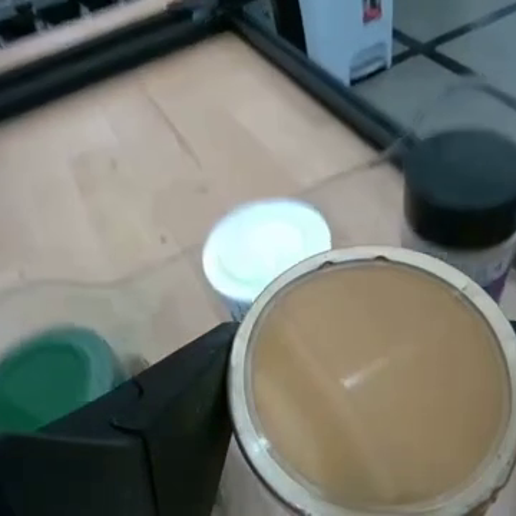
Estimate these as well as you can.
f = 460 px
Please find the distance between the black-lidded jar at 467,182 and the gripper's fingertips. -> Roughly 0.075 m.
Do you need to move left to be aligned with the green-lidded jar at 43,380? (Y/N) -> Y.
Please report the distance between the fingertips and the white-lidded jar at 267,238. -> Roughly 0.063 m.
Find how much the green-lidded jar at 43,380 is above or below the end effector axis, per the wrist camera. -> 0.026 m down.
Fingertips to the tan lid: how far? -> Roughly 0.017 m.
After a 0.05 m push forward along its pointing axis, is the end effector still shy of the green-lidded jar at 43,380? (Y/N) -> N.
